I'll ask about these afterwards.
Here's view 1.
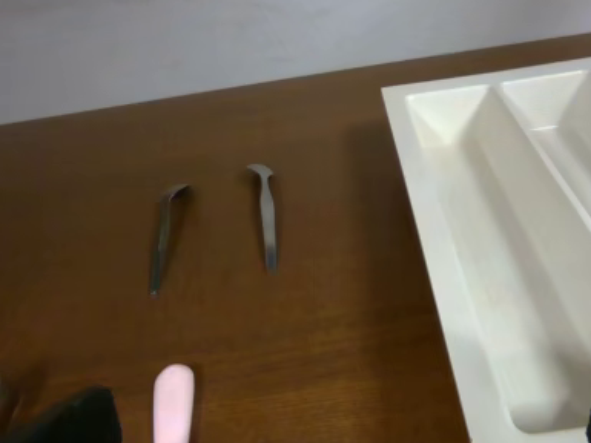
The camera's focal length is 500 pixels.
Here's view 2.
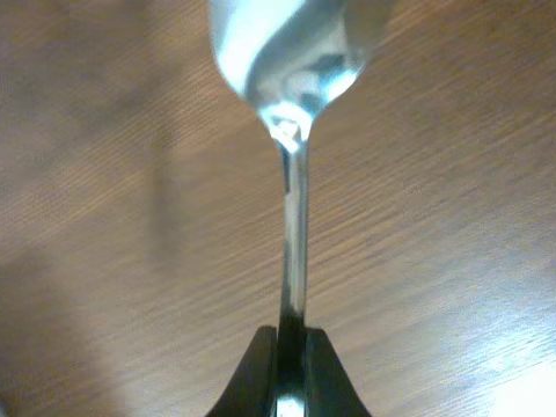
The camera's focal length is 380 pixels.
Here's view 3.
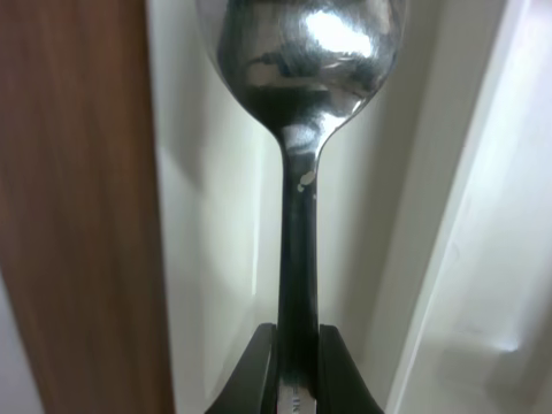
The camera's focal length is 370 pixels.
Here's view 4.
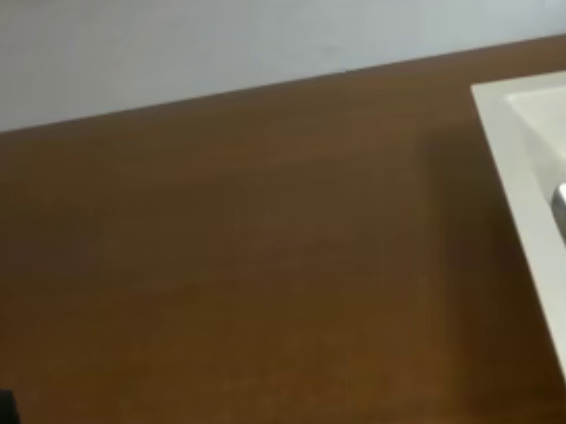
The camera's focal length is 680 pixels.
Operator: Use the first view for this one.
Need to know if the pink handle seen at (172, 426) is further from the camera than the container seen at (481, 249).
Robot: No.
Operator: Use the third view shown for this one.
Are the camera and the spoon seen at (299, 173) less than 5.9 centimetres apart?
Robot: No.
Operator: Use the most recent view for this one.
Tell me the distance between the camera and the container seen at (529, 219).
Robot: 30.9 centimetres or so.
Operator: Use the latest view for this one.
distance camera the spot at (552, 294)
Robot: That's 26.6 centimetres.
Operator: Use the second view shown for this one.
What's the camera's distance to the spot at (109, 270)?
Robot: Roughly 22.7 centimetres from the viewpoint.
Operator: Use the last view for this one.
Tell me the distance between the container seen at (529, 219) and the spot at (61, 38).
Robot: Just about 46.4 centimetres.
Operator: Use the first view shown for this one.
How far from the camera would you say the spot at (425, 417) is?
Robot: 24.1 centimetres, roughly.
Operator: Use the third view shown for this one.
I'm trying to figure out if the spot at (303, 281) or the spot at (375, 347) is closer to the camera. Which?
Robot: It's the spot at (303, 281).
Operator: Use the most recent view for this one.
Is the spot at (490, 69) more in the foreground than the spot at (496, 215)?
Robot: No.
